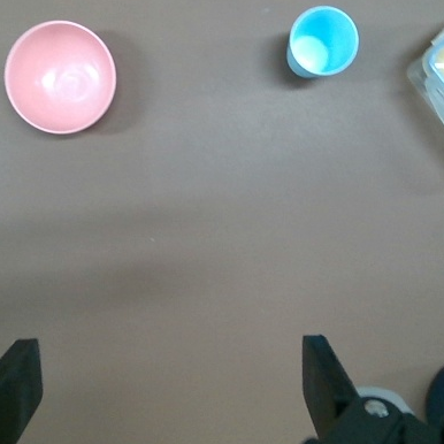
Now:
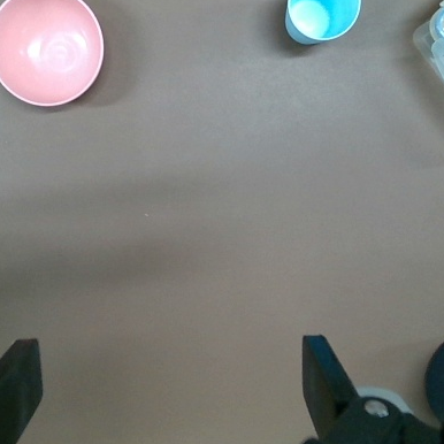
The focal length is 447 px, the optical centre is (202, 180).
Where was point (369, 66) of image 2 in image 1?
[366, 98]
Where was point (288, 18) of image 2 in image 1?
[289, 54]
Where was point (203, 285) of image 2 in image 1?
[206, 309]
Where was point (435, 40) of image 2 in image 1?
[428, 76]
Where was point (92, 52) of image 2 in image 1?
[104, 83]
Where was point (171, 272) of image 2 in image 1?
[176, 295]
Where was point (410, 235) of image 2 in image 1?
[407, 260]
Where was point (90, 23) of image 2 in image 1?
[102, 56]
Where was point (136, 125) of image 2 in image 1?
[144, 153]
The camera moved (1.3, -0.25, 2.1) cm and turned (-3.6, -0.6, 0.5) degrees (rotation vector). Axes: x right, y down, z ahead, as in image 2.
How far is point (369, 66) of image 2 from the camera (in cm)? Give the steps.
In image 1: (366, 98)
Lens distortion: small
Without the rotation = (366, 98) rotated by (3.6, 0.6, -0.5) degrees = (373, 67)
Shift in x = 373 - 369 = 4 px, too small to triangulate
Estimated depth ≈ 54.9 cm
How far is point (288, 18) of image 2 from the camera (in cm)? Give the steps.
In image 1: (289, 54)
Lens distortion: small
Without the rotation = (289, 54) rotated by (3.6, 0.6, -0.5) degrees = (294, 22)
Shift in x = 294 - 288 = 6 px, too small to triangulate
Estimated depth ≈ 50.3 cm
